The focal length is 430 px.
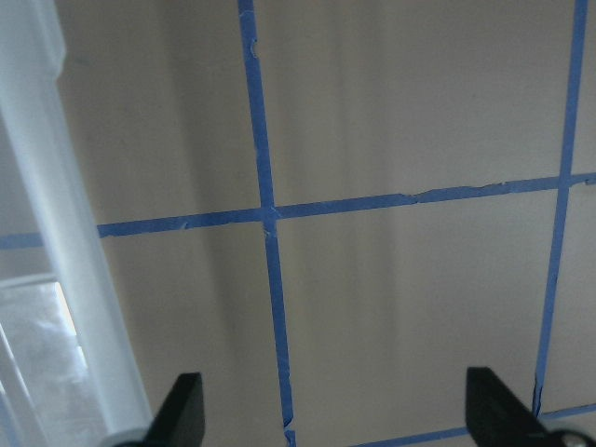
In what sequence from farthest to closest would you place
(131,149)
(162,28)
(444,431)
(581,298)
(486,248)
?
(444,431) → (581,298) → (486,248) → (131,149) → (162,28)

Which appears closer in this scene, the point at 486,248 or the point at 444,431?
the point at 486,248

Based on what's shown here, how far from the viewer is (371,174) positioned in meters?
0.324

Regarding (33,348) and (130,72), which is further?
(33,348)

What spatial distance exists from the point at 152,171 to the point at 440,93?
0.212 m

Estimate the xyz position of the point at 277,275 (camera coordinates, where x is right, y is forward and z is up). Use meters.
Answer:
(-0.017, 0.339, -0.040)

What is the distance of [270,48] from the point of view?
0.287 metres

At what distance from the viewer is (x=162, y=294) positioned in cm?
33.2

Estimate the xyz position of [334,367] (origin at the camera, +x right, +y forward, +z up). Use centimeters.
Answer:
(3.0, 37.3, -12.4)

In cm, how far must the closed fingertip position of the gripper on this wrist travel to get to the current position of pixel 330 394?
24.1

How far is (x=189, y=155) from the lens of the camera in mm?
302

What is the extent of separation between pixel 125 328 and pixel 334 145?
0.213m

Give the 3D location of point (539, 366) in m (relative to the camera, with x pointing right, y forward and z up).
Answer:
(0.224, 0.404, -0.134)

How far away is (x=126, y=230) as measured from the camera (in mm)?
312

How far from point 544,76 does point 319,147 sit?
174mm

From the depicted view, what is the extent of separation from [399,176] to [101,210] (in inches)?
8.58

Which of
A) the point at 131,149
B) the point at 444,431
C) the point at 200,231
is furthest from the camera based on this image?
the point at 444,431

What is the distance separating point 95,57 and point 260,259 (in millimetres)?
176

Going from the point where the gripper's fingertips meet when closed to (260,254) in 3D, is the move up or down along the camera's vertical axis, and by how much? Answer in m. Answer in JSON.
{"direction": "up", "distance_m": 0.034}

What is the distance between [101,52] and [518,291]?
0.370 metres

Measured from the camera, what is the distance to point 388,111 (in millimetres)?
310

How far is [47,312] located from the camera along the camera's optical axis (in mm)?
323

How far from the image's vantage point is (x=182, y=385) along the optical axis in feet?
0.442

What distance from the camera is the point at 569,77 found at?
0.320 meters

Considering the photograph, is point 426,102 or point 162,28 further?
point 426,102

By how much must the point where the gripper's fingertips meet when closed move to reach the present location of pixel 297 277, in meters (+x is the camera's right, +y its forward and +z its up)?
(-0.014, 0.182, 0.015)

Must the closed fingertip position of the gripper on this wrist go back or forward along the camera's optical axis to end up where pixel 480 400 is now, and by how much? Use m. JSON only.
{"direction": "back", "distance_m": 0.027}
